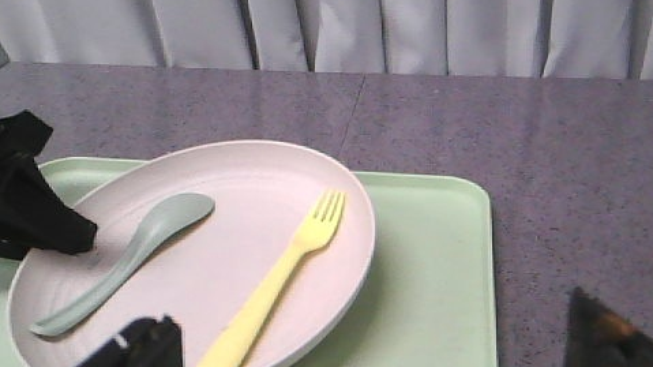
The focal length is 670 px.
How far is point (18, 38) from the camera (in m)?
0.813
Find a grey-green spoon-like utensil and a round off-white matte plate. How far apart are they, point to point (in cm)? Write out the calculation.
Grey-green spoon-like utensil: at (183, 209), depth ≈ 49.6 cm
Round off-white matte plate: at (265, 184), depth ≈ 51.4 cm
Gap in the image plane ≈ 6.0 cm
Depth gap = 51.4 - 49.6 = 1.8 cm
Total distance = √(gap in the image plane² + depth gap²) = √(6.0² + 1.8²) = 6.3 cm
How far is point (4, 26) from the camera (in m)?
0.807
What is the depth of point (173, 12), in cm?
75.6
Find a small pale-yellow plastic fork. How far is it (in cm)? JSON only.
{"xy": [218, 366], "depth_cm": 37.4}
